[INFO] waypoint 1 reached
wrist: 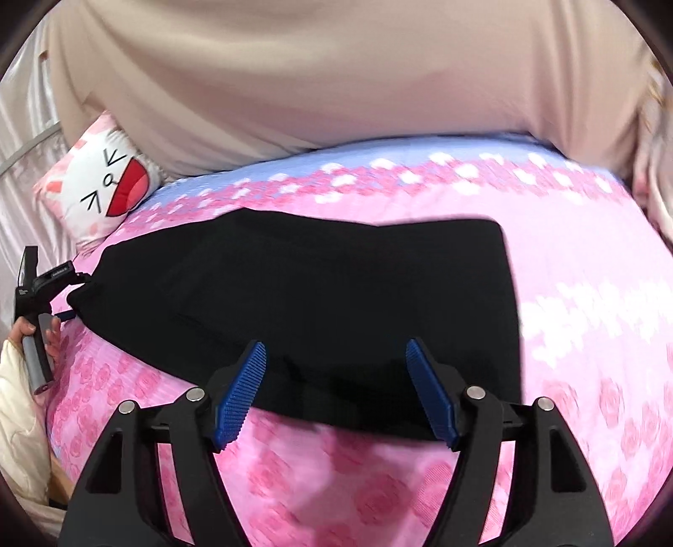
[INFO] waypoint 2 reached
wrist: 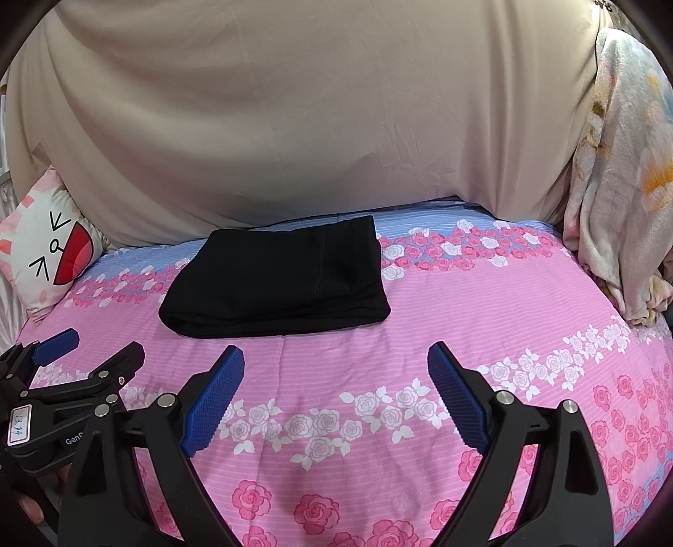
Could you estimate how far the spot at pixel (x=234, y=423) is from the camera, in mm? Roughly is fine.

Roughly 206 mm.

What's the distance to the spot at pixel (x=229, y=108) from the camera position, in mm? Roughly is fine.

About 302 mm.

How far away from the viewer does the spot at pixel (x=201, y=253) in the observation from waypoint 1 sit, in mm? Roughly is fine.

The camera is 262 mm from the spot at pixel (x=201, y=253) in the observation from waypoint 1.

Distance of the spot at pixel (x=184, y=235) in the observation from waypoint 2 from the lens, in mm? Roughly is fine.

About 514 mm from the camera.

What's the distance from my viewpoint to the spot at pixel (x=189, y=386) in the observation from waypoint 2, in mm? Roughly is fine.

Approximately 79 mm.

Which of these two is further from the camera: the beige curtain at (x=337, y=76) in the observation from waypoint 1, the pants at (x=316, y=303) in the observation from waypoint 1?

Looks like the beige curtain.

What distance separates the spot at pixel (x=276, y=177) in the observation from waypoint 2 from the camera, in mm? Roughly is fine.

Roughly 391 mm from the viewpoint.

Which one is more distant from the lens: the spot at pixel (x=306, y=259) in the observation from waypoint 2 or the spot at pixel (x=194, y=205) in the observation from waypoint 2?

Looks like the spot at pixel (x=194, y=205) in the observation from waypoint 2.

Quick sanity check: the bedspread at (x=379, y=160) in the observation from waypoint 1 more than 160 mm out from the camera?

Yep.

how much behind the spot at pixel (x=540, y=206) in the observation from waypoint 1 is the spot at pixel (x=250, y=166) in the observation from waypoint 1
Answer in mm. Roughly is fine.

By about 287 mm.

